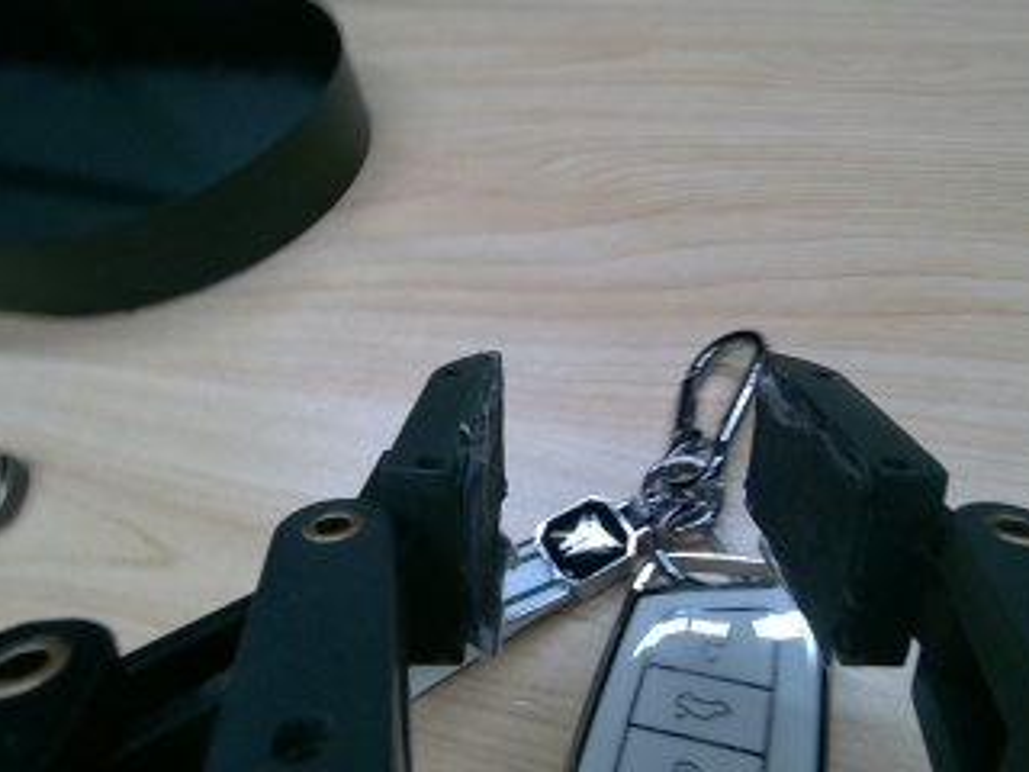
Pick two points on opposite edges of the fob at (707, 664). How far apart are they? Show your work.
Physical span: about 3.6 cm
Edges: (602, 664), (821, 664)
Apparent span = 821 - 602 = 219 px
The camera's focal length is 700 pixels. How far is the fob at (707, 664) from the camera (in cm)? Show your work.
Distance = focal length * physical span / apparent span = 700 * 3.6 / 219 = 11.5 cm
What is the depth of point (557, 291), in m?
0.198
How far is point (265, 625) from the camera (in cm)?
5.6
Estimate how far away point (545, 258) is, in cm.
20.6
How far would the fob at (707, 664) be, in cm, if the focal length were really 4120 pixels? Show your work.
Distance = focal length * physical span / apparent span = 4120 * 3.6 / 219 = 67.7 cm
